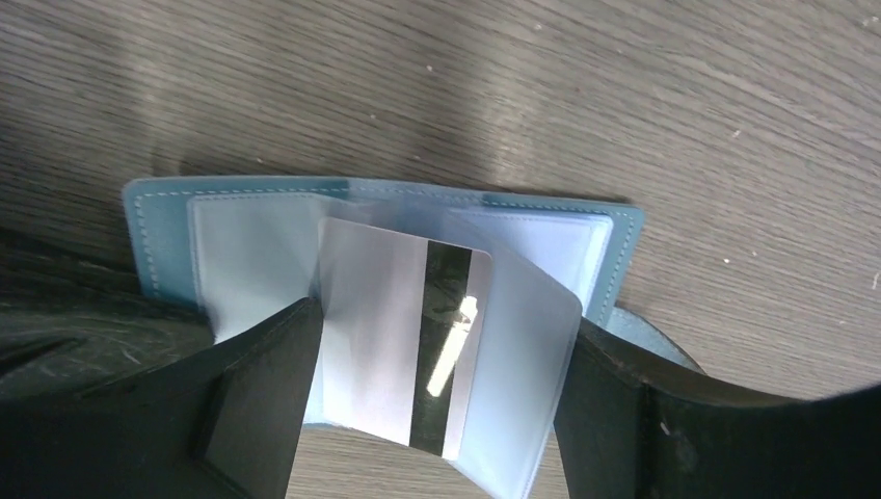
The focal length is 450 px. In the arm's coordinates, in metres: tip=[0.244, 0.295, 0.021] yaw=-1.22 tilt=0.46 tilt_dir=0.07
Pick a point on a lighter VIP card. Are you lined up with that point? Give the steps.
Lighter VIP card: at (402, 281)
Where the gripper would land: (425, 309)
Gap right in the picture ≈ -0.008 m
Gap up in the picture ≈ 0.017 m
Picture right, in the arm's axes = (cos(yaw), sin(yaw)) = (cos(-1.22), sin(-1.22)) = (0.344, -0.939)
Picture up, in the arm's axes = (-sin(yaw), cos(yaw)) = (0.939, 0.344)
Move = gap right × picture right + gap up × picture up = -0.008 × (0.344, -0.939) + 0.017 × (0.939, 0.344) = (0.013, 0.013) m
Goal = tip + move = (0.244, 0.295) + (0.013, 0.013) = (0.257, 0.308) m
Distance to move = √(0.013² + 0.013²) = 0.018 m
Lined up (within 0.02 m)? 0.018 < 0.02, so yes
